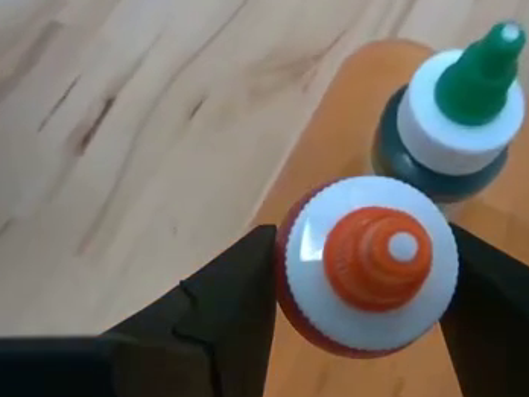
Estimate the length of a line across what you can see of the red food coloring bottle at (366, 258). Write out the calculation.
Actual span ~ 3.0 cm
Opposite edges: (366, 177), (366, 356)
Span in the image = 356 - 177 = 179 px
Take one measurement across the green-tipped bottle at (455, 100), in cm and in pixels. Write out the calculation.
Actual span ~ 2.6 cm
Opposite edges: (413, 80), (518, 132)
Span in the image = sqrt((518 - 413)**2 + (132 - 80)**2) = 117 px
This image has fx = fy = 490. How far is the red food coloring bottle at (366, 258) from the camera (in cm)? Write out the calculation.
Depth = focal length * actual span / span in the image = 490 * 3.0 / 179 = 8.2 cm
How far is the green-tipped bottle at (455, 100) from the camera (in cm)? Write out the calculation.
Depth = focal length * actual span / span in the image = 490 * 2.6 / 117 = 10.9 cm
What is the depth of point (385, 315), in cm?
8.0
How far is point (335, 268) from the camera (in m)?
0.08
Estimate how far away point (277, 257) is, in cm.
9.1
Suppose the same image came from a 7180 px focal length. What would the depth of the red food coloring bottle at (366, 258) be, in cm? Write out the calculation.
Depth = focal length * actual span / span in the image = 7180 * 3.0 / 179 = 120.3 cm
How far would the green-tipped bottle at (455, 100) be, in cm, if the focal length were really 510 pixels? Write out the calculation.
Depth = focal length * actual span / span in the image = 510 * 2.6 / 117 = 11.3 cm
